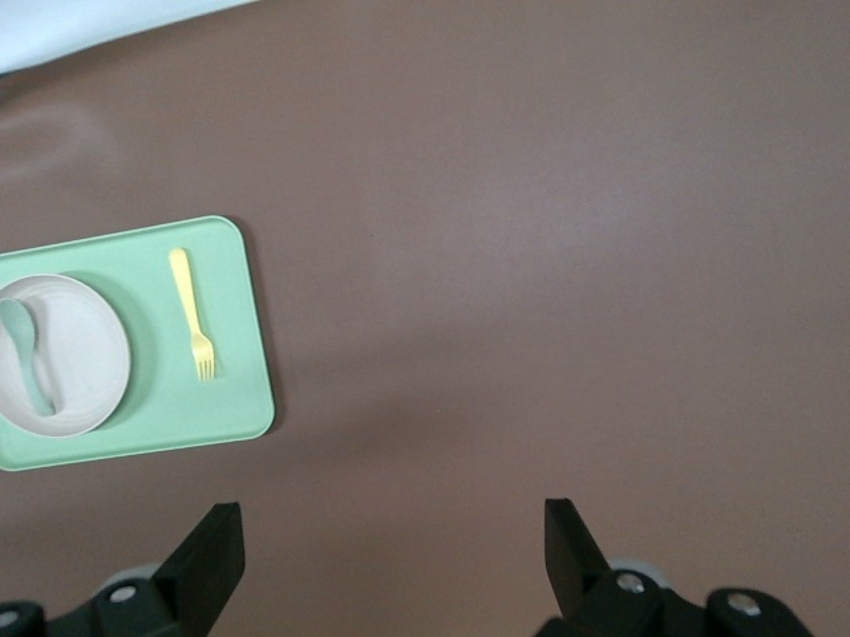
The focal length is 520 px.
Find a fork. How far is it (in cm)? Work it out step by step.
Pixel: (193, 312)
Opposite edges: (177, 249), (210, 380)
Apparent size = sqrt((210 - 177)^2 + (380 - 249)^2) = 135 px
Actual size ≈ 16.0 cm
Distance from the camera = focal length * actual size / apparent size = 520 * 16.0 / 135 = 61.6 cm
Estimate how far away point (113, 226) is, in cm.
60.9
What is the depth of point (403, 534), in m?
0.61
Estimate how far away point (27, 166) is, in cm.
61.3
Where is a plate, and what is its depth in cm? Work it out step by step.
Pixel: (80, 358)
Opposite edges: (65, 276), (65, 437)
Apparent size = 437 - 276 = 161 px
Actual size ≈ 19.4 cm
Distance from the camera = focal length * actual size / apparent size = 520 * 19.4 / 161 = 62.7 cm
